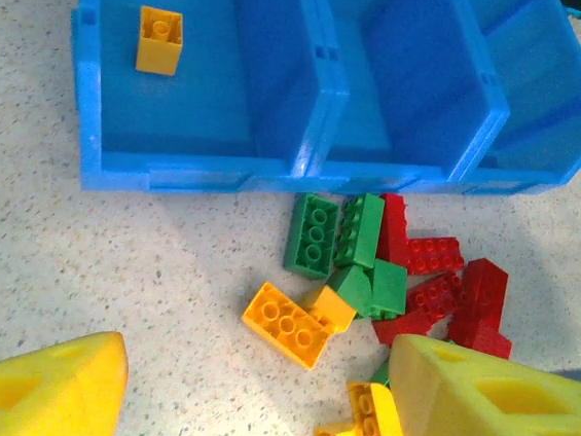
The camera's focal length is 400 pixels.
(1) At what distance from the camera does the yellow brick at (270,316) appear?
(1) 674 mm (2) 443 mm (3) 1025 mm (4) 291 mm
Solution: (4)
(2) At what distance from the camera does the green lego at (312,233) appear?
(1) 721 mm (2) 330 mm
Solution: (2)
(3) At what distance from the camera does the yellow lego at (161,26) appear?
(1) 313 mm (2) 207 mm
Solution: (1)
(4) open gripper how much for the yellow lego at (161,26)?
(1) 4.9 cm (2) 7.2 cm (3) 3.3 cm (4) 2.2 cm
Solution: (3)
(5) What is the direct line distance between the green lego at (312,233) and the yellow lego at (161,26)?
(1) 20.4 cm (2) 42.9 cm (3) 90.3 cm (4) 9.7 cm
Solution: (1)
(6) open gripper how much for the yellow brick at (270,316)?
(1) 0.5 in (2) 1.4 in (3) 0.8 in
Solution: (2)
